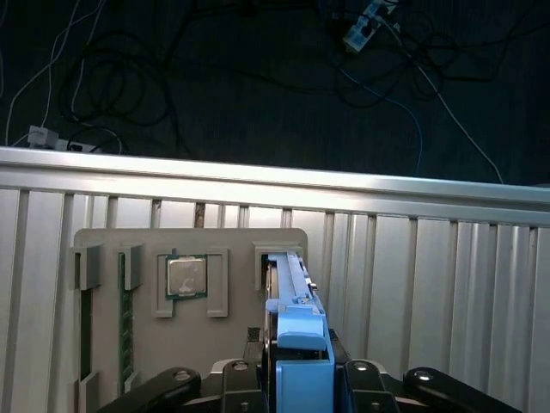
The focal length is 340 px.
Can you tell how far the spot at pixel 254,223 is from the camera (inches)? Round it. 12
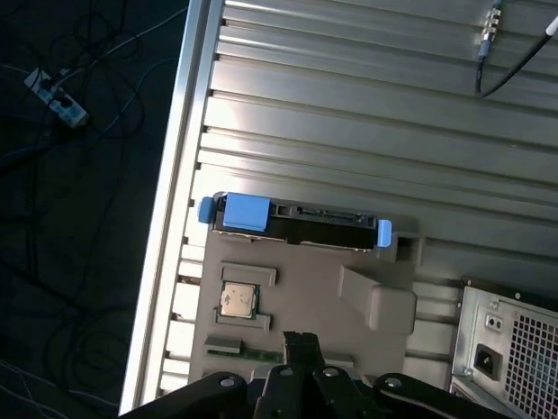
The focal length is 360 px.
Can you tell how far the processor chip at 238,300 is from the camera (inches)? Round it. 14
